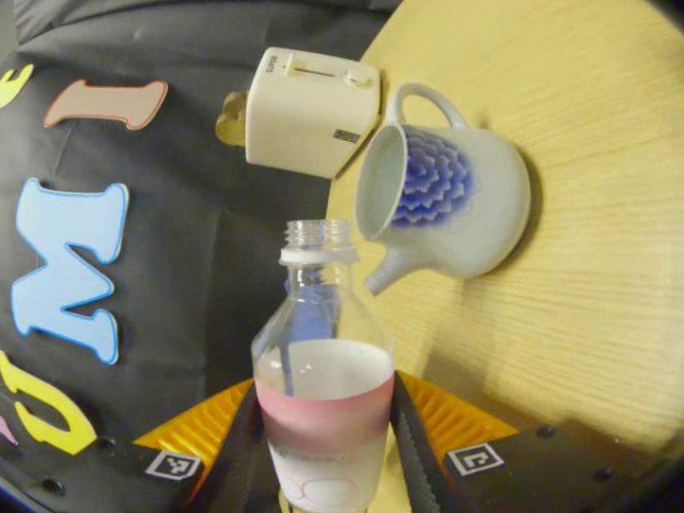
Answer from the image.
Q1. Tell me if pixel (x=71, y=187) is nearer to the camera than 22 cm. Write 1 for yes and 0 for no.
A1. 0

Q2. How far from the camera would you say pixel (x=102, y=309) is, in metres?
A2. Depth: 0.431 m.

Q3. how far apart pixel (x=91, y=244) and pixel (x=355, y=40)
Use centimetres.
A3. It comes to 75.7 cm.

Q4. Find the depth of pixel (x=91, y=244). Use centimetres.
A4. 42.8 cm, roughly.

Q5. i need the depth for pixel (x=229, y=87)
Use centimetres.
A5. The camera is 51.2 cm from pixel (x=229, y=87).

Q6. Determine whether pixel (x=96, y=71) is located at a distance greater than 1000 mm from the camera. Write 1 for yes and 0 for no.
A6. 0

